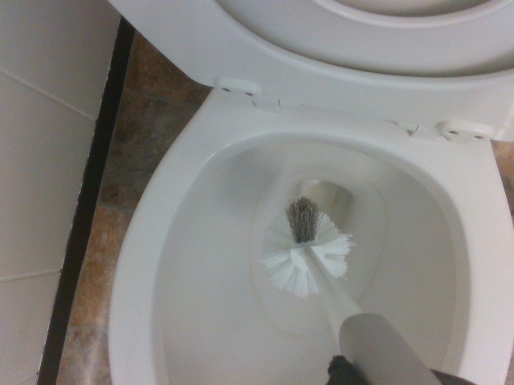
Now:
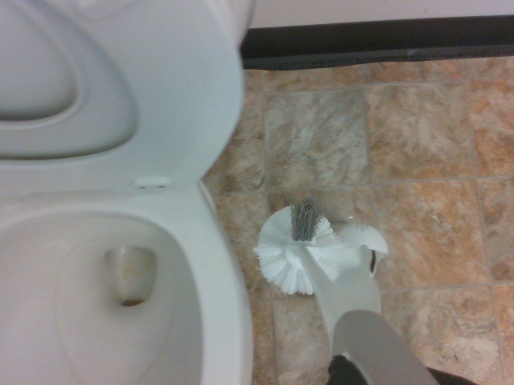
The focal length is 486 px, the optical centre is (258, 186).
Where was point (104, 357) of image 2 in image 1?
[285, 292]
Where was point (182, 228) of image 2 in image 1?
[464, 191]
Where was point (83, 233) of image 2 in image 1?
[300, 158]
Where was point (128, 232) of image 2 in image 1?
[348, 169]
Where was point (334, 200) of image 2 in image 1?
out of view
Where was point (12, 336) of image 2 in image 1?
[210, 248]
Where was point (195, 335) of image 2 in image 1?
[434, 314]
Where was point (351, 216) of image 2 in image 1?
out of view
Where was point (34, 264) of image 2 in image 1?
[245, 178]
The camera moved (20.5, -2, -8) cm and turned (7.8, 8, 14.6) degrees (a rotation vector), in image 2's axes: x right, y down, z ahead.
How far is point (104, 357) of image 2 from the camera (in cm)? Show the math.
Same point in image 1: (285, 292)
Lens distortion: small
Corrected for the turn = (285, 292) rotated by (-7.8, -8, -14.6) degrees = (253, 361)
Shift in x = 253 − 104 = 149 px
Pixels from centre = 253 − 258 = -5 px
Depth = (focal length × move right − pixels from centre × move ahead) / shift = (486 × 20.5 − (-5) × (-8)) / 149 = (9963 − 40) / 149 = 9923 / 149 = 66.6 cm
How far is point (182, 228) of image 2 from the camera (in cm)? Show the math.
Same point in image 1: (464, 191)
Lens distortion: small
Corrected for the turn = (464, 191) rotated by (-7.8, -8, -14.6) degrees = (392, 213)
Shift in x = 392 − 182 = 210 px
Pixels from centre = 392 − 258 = 134 px
Depth = (focal length × move right − pixels from centre × move ahead) / shift = (486 × 20.5 − 134 × (-8)) / 210 = (9963 − (-1072)) / 210 = 11035 / 210 = 52.5 cm
